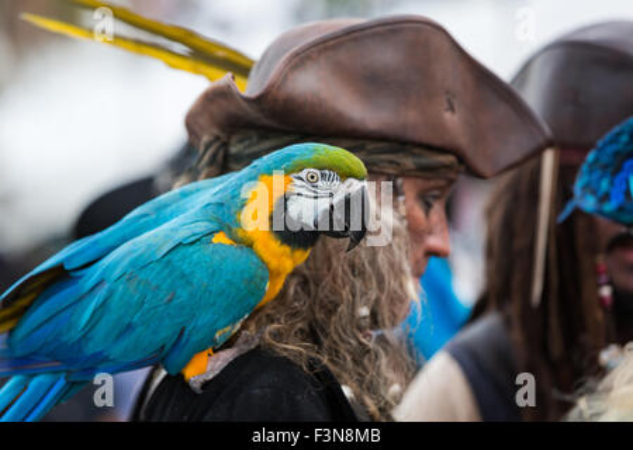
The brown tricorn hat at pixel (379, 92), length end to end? around 14.2 in
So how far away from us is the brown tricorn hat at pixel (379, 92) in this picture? around 38.1 in
